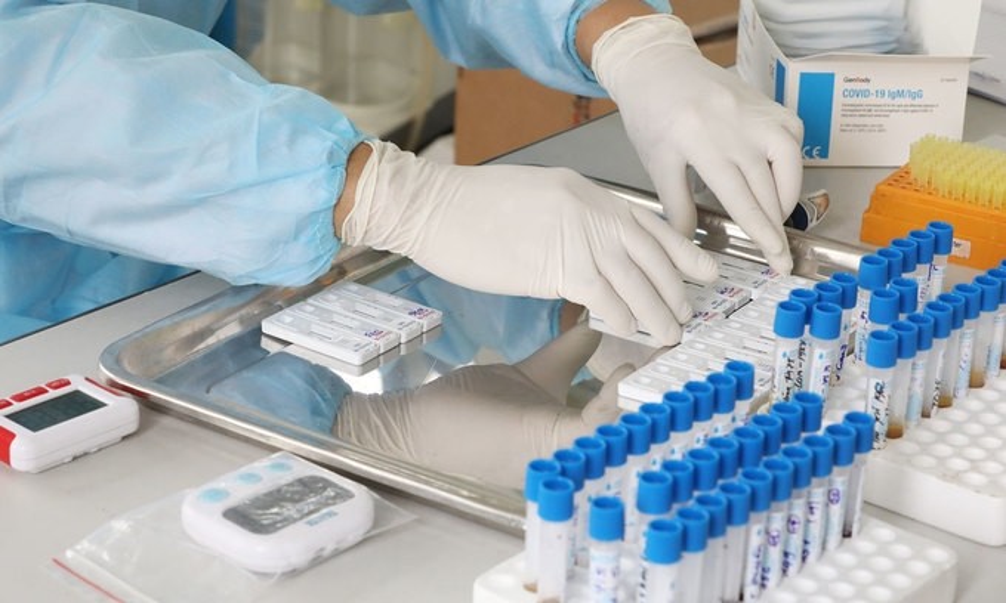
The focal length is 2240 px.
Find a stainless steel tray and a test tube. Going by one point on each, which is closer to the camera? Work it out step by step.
Stainless steel tray: at (235, 342), depth ≈ 122.0 cm
Test tube: at (589, 489), depth ≈ 96.6 cm
Compare the depths: 96.6 < 122.0
Closer to the camera: test tube
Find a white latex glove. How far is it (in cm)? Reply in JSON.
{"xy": [530, 237], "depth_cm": 121.0}
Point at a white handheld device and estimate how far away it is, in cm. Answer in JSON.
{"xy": [278, 515], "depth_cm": 102.5}
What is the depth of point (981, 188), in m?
1.33
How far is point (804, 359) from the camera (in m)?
1.10
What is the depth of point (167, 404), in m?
1.13
